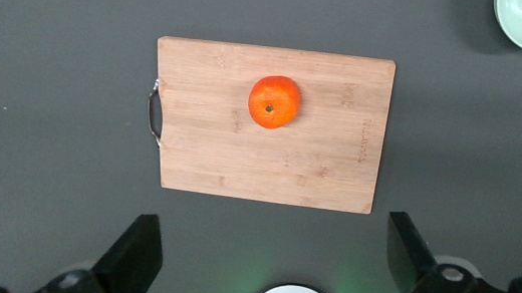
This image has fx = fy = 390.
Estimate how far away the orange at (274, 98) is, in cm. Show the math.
True span ≈ 6.9 cm
Opposite edges: (274, 76), (274, 128)
Span in the image = 128 − 76 = 52 px
Distance = focal length × true span / span in the image = 390 × 6.9 / 52 = 51.8 cm
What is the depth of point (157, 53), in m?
0.561
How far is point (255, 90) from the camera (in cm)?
50.4
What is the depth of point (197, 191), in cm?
60.9
